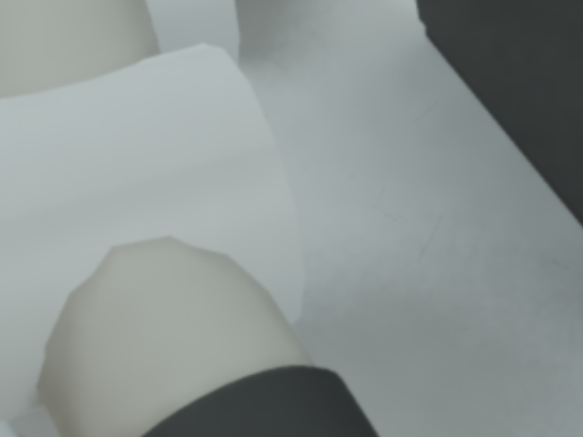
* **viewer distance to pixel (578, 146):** 22.5 in
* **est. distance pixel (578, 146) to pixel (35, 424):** 10.1 in
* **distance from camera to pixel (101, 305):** 12.2 in
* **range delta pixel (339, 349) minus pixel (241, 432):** 10.6 in
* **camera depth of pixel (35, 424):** 19.9 in
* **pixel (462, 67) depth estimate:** 27.3 in
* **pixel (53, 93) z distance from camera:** 13.1 in
